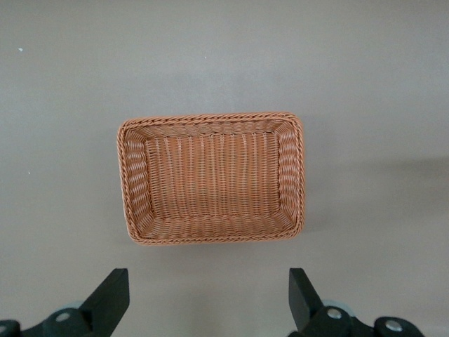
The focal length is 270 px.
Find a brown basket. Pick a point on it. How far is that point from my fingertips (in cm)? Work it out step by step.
Where the fingertips would meet: at (209, 274), depth ≈ 16.4 cm
Brown basket: at (208, 178), depth ≈ 56.8 cm
Forward = object depth − fingertip depth = 56.8 − 16.4 = 40.4 cm
Right of the fingertips ≈ -2.9 cm
Down from the fingertips ≈ -4.7 cm
Distance = √(forward² + right² + down²) = √(40.4² + (-2.9)² + (-4.7)²) = 40.8 cm
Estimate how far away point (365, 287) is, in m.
0.612
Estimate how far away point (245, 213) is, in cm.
58.0
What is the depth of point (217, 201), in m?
0.576
